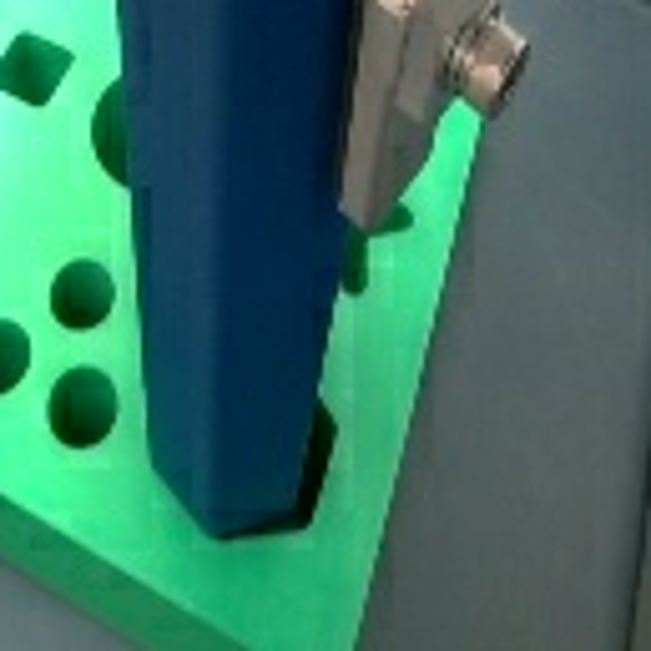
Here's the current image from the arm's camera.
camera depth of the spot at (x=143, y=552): 9 in
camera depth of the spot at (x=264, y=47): 4 in
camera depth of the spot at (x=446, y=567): 11 in
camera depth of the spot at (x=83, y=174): 11 in
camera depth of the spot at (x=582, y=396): 13 in
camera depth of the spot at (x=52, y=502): 9 in
